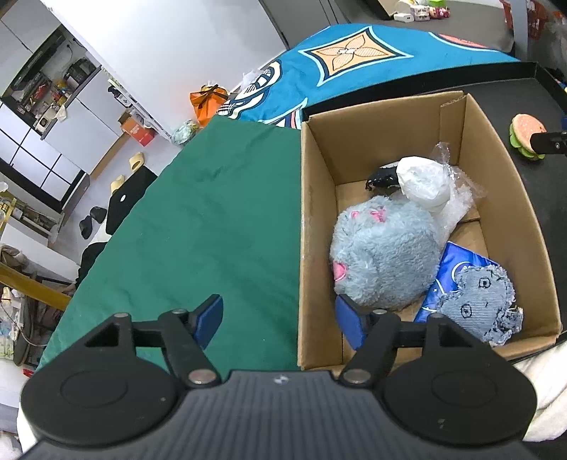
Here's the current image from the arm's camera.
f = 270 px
Comparing the point at (333, 95) with the grey plush seen at (383, 255), the nearer to the camera is the grey plush seen at (383, 255).
From where the picture was taken, the point at (110, 69) is about 95.3 centimetres away.
The camera sees the cardboard box seen at (305, 226) at a depth of 16.7 centimetres.
The range from the camera to the point at (181, 104) is 131.2 centimetres.
